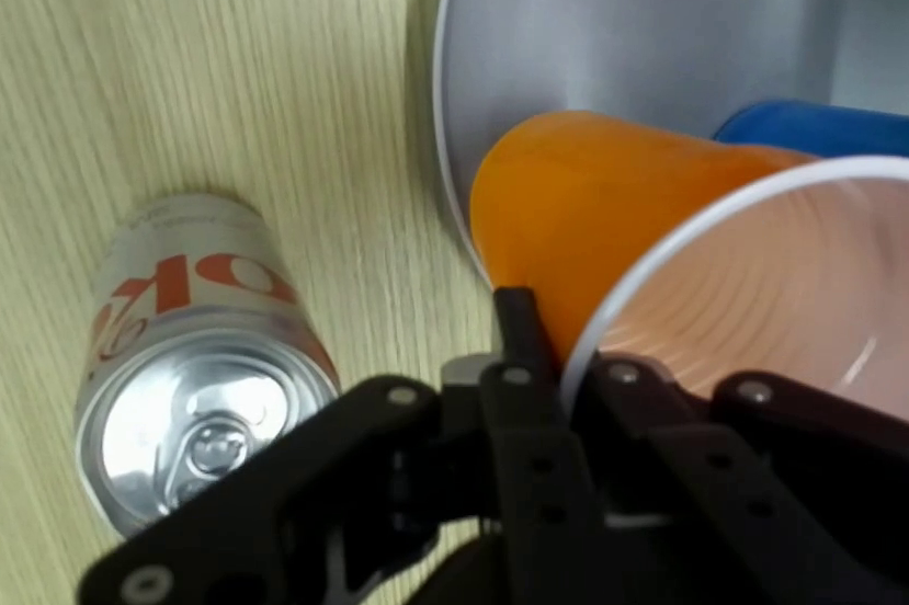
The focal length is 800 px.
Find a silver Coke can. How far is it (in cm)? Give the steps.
Position in the image: (190, 247)
Edge pixels: (74, 414), (286, 273)
Span in the image = √((286 - 74)² + (414 - 273)²) = 255 px
Real span ≈ 5.9 cm
Depth = focal length × real span / span in the image = 800 × 5.9 / 255 = 18.5 cm
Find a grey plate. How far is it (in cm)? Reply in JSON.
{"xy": [563, 13], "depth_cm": 26.0}
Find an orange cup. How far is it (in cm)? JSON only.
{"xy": [584, 200], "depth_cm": 16.1}
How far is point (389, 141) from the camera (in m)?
0.26
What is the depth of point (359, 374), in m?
0.29
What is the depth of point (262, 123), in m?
0.25
